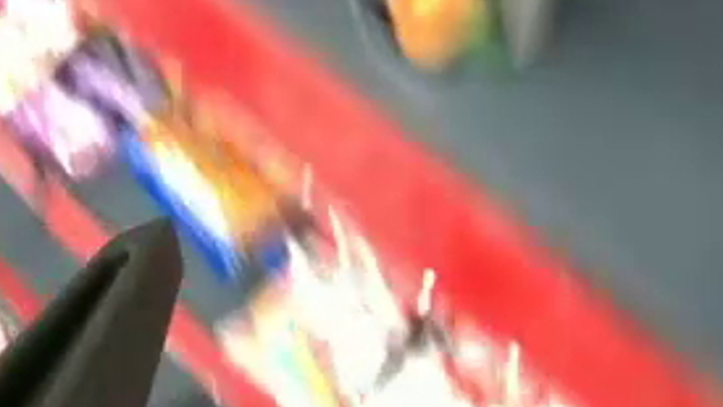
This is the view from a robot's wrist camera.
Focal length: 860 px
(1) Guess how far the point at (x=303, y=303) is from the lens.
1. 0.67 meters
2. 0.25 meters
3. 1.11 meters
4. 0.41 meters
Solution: 1.
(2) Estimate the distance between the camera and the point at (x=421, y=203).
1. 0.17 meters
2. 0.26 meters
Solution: 2.
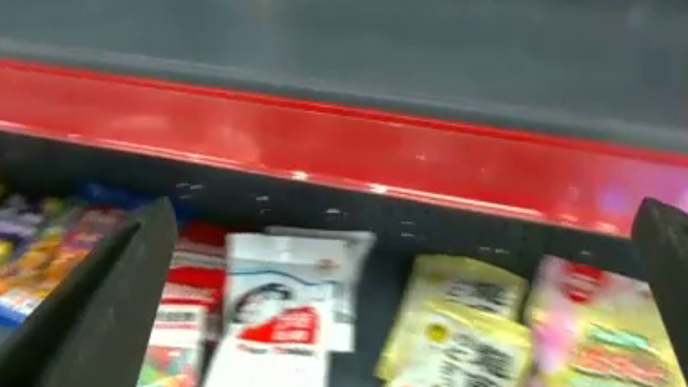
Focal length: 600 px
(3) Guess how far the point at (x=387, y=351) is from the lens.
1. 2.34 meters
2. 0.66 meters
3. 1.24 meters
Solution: 2.
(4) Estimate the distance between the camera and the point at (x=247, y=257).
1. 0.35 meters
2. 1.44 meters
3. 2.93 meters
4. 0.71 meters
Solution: 4.
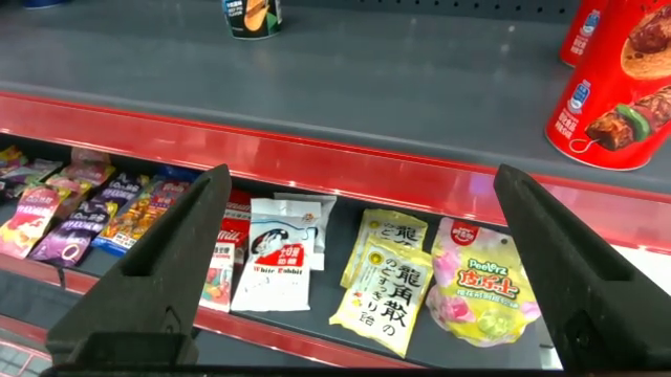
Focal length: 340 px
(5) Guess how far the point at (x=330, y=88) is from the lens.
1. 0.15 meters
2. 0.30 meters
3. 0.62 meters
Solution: 2.
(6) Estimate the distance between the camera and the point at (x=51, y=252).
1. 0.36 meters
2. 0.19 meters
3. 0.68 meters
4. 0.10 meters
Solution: 3.
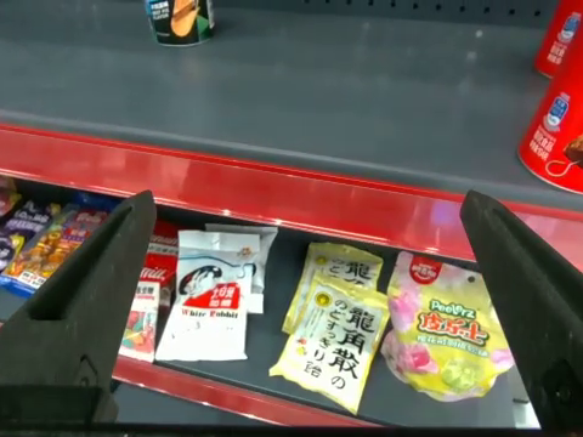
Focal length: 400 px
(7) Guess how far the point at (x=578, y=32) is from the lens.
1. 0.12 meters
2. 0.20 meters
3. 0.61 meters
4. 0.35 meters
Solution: 2.
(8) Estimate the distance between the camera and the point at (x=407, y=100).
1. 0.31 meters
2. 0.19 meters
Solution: 1.
